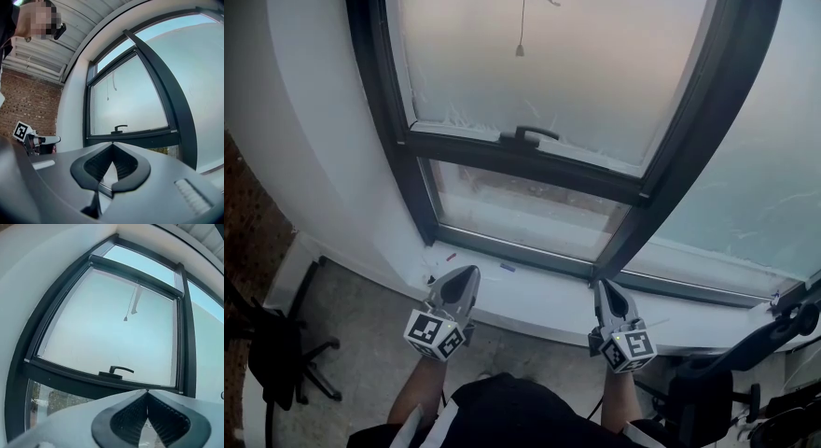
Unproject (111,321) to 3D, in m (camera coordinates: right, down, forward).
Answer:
(-0.007, -0.088, 0.604)

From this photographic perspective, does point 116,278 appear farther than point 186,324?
Yes

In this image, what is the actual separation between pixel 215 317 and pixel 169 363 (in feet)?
3.541

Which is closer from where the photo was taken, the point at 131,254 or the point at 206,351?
the point at 206,351

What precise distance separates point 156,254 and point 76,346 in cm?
137.6

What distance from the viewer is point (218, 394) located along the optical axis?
446mm

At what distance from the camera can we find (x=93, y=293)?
26.37 inches

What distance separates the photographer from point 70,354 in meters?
0.517

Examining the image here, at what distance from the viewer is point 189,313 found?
0.573 m

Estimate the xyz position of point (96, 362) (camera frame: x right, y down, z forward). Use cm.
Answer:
(-8.5, 13.6, 50.9)

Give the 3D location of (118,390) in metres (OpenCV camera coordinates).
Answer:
(0.019, 0.243, 0.404)

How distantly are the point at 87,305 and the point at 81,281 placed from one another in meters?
0.207

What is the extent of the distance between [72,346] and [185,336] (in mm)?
685

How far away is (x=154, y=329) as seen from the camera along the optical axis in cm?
61.5

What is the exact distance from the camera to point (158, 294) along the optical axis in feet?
2.448

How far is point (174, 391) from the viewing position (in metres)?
0.400

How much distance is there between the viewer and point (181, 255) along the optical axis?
0.819 meters

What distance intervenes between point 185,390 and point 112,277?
94.9 centimetres

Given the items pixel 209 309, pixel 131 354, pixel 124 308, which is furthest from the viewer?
pixel 209 309

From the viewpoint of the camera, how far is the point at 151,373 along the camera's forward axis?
0.506 metres

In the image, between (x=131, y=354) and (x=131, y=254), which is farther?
(x=131, y=254)

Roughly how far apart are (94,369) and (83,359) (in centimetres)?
8.0

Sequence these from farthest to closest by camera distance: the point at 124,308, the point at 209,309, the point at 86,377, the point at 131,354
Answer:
the point at 209,309 → the point at 124,308 → the point at 131,354 → the point at 86,377
